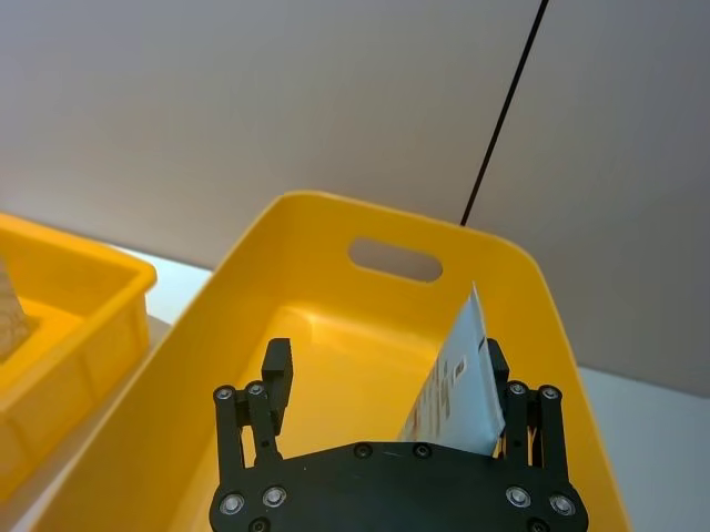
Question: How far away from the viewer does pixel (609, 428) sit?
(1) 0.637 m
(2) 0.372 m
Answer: 2

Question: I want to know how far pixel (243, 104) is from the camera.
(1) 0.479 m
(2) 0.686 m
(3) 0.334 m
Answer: 3

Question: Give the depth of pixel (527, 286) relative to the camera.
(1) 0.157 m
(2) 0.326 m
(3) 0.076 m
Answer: 2

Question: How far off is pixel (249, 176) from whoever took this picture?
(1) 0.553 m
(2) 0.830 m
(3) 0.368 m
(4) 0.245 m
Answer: 3

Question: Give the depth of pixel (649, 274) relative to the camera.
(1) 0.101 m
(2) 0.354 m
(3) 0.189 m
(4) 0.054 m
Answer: 2

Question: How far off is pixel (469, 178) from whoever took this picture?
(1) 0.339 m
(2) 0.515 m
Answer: 1

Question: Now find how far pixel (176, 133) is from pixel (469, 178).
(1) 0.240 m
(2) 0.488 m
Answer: 1

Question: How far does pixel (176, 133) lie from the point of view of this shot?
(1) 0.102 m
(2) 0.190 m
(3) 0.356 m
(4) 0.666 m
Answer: 3

